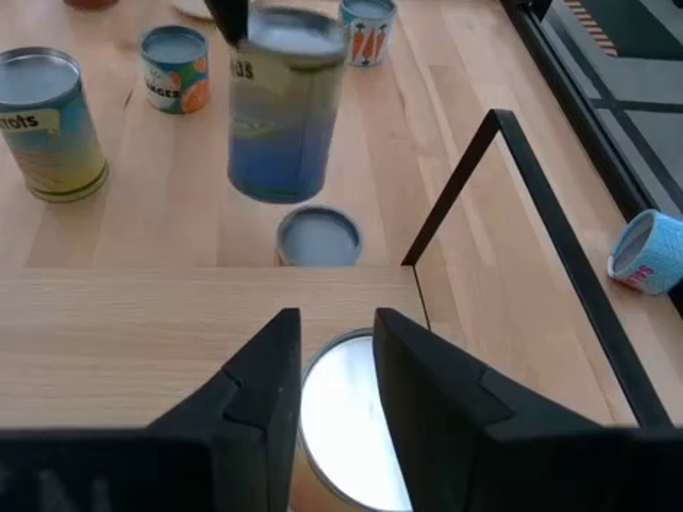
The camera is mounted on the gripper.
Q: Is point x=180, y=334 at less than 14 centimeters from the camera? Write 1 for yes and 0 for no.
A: 0
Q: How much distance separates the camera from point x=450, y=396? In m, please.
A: around 0.068 meters
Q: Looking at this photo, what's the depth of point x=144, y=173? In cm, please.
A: around 39.8 centimeters
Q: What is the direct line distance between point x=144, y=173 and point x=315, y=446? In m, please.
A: around 0.320 meters
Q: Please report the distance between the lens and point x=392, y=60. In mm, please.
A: around 563 millimeters
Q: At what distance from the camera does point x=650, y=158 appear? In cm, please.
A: around 199.8 centimeters
